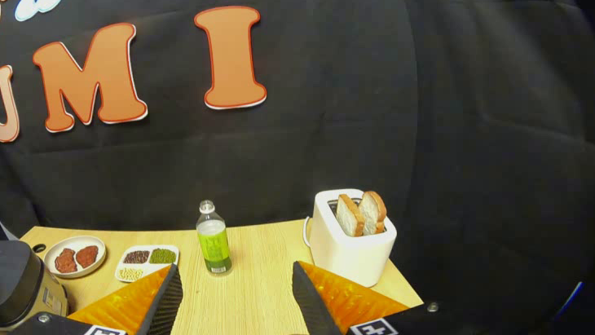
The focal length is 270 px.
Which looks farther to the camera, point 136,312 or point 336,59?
point 336,59

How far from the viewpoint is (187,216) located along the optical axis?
2.377 feet

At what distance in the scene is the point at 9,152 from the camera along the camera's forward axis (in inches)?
18.39

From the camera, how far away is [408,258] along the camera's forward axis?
86.8cm

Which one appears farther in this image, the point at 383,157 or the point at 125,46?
the point at 383,157

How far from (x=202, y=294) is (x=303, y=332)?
0.229m

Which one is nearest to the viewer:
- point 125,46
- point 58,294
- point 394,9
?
point 58,294

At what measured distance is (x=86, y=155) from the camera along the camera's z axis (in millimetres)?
572

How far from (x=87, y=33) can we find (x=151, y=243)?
0.702 m

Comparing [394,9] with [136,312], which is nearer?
[136,312]

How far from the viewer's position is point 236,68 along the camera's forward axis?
60.3 cm

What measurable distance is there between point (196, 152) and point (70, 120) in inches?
15.55

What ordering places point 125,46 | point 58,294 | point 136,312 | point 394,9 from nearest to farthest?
point 136,312, point 58,294, point 125,46, point 394,9

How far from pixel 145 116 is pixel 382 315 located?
0.691m

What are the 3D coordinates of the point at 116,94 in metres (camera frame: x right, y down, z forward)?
(-0.460, -0.216, 0.537)

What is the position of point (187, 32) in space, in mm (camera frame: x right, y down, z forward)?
(-255, -388, 532)

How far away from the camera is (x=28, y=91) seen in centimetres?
42.9

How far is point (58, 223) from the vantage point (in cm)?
62.3

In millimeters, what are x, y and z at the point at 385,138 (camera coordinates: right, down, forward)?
(280, -95, 791)

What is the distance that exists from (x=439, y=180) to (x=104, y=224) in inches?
43.08

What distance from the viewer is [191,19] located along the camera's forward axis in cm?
52.2

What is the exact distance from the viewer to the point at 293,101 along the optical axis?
675mm

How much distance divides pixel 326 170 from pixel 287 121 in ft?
0.672
